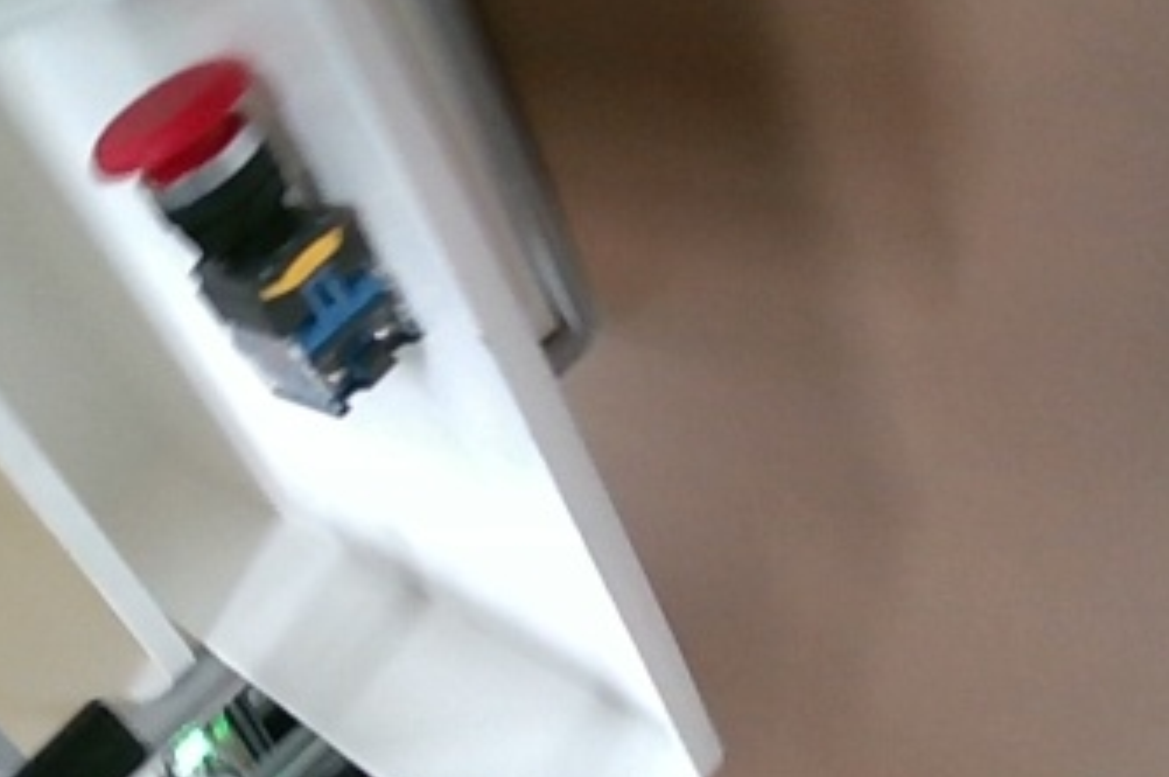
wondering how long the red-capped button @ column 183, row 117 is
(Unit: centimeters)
approx. 3.7 cm
